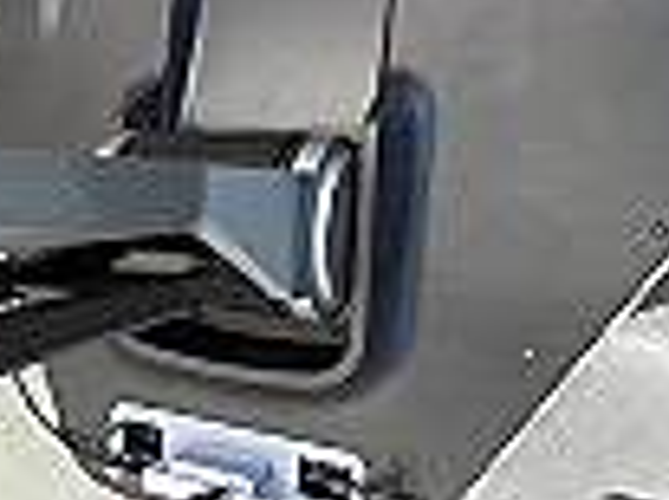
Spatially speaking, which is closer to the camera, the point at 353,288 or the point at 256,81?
the point at 353,288

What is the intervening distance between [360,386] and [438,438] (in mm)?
61

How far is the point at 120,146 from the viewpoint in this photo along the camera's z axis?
0.398 m

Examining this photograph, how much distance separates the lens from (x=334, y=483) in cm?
41.0

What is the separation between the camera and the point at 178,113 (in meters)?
0.502

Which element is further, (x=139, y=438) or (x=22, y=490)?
(x=22, y=490)

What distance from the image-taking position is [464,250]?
383mm

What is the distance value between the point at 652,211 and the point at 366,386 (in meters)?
0.212

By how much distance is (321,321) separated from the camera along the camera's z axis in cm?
36.3

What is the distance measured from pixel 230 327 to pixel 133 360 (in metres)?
0.086

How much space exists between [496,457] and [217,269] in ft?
0.704

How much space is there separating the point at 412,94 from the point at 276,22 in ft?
0.534

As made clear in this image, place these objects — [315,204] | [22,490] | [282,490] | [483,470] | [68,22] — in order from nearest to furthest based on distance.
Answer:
[315,204], [483,470], [282,490], [68,22], [22,490]

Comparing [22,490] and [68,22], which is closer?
[68,22]

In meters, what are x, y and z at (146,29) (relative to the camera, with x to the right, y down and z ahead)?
(-0.159, -0.187, 0.492)

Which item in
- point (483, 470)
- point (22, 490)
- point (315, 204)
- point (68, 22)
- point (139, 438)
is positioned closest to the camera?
point (315, 204)

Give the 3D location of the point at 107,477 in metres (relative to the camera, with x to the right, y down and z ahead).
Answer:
(-0.191, 0.191, 0.496)

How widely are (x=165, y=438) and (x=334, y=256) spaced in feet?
0.750

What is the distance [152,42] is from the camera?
49.0 cm

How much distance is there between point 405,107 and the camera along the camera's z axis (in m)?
0.389

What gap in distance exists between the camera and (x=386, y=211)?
0.383m

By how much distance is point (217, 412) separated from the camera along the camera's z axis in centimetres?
45.4

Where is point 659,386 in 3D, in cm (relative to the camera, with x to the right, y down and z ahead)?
(35.0, 14.7, 63.4)
